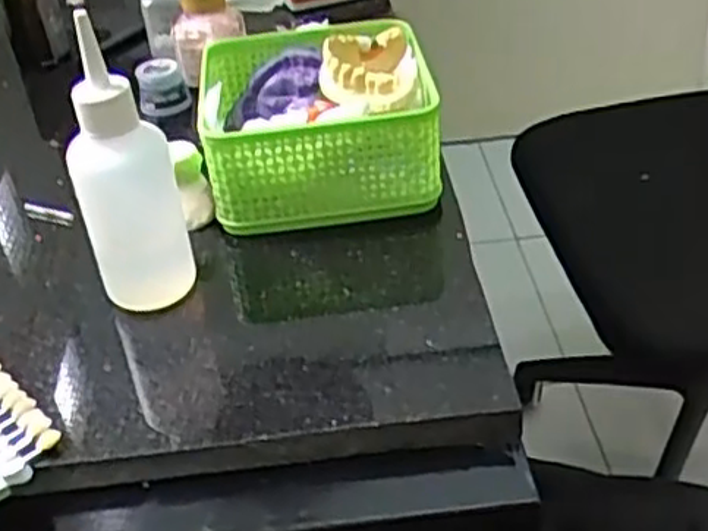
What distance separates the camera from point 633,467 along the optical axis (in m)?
1.51

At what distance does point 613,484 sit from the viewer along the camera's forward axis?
2.049ft

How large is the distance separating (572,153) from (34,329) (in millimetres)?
1023

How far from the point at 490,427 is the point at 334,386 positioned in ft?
0.23

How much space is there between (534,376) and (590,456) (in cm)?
18.4

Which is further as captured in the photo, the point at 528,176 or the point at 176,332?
the point at 528,176

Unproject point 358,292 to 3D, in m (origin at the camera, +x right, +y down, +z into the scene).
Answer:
(0.002, 0.014, 0.471)

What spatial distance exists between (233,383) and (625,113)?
1112 mm

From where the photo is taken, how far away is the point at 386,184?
509 mm

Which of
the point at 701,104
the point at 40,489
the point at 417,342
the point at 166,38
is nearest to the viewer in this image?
the point at 40,489

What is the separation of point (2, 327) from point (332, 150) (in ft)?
0.64

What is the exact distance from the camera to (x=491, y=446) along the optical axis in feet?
1.33

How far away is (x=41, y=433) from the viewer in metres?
0.40

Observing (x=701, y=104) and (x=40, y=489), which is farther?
(x=701, y=104)

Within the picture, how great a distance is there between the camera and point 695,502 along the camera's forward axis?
0.59m

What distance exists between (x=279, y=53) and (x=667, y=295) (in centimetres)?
82.7

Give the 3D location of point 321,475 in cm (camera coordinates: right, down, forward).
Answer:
(-1.4, 9.3, 40.6)

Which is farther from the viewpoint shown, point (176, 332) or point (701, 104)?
point (701, 104)

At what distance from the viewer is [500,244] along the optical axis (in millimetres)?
1930

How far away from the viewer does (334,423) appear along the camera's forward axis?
39.9cm

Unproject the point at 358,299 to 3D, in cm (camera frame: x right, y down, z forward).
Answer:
(0.2, 1.8, 47.0)

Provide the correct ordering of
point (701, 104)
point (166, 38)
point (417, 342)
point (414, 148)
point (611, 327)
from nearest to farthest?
point (417, 342)
point (414, 148)
point (166, 38)
point (611, 327)
point (701, 104)

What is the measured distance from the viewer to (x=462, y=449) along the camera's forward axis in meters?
0.41
